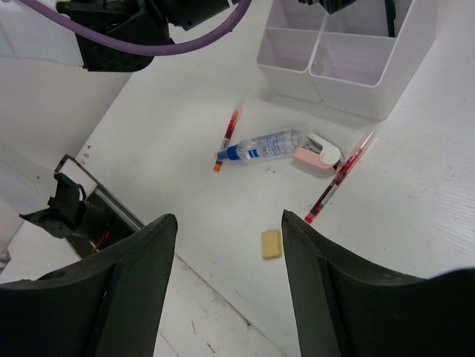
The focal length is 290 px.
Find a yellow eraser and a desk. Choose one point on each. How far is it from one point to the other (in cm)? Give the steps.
Yellow eraser: at (271, 244), depth: about 37.2 cm
Desk: at (167, 142), depth: about 58.1 cm
Gap in the image plane: about 24.0 cm
Depth gap = 58.1 - 37.2 = 20.9 cm
Total distance = sqrt(gap in the image plane^2 + depth gap^2) = sqrt(24.0^2 + 20.9^2) = 31.8 cm
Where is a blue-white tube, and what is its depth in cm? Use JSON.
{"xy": [263, 146], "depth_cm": 41.7}
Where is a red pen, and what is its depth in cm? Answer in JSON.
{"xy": [338, 179], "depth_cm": 36.3}
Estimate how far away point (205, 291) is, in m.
0.402
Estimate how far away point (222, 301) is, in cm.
38.4
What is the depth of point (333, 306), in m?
0.072
